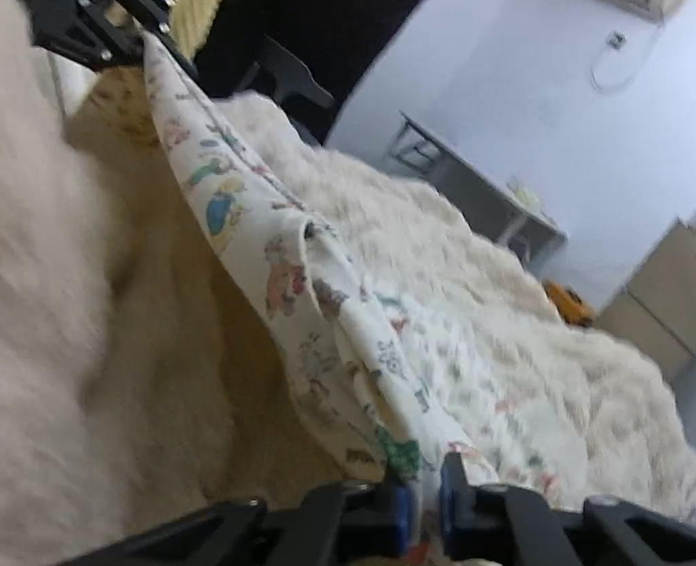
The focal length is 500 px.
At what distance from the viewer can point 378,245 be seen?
0.909 meters

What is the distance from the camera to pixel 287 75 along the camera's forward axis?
178.6cm

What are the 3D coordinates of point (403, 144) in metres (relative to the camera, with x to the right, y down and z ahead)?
(0.269, -0.718, 2.543)

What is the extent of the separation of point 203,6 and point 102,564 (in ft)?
5.543

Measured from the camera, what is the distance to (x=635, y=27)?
2.009 meters

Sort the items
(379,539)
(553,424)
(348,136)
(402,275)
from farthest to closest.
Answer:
(348,136) → (402,275) → (553,424) → (379,539)

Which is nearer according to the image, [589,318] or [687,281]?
[687,281]

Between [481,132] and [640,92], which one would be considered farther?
[481,132]

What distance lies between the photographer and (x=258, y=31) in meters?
1.759

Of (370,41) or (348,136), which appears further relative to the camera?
(348,136)

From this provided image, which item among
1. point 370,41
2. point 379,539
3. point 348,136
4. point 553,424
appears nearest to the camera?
point 379,539

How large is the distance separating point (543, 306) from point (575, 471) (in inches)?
34.93

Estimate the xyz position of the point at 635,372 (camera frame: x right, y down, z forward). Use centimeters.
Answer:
(52.1, 15.3, 80.4)

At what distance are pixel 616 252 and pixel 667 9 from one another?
1311 mm

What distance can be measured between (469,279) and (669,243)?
803mm

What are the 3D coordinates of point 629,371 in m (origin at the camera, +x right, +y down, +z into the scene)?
(0.512, 0.153, 0.811)

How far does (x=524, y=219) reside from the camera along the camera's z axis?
1900mm

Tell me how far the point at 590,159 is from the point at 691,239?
2.697ft

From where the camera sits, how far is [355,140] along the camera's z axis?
106.61 inches

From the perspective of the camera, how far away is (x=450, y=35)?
253.9 centimetres

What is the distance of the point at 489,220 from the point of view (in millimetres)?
2234

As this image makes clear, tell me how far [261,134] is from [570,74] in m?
1.858

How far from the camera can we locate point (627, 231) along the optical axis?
1921 millimetres
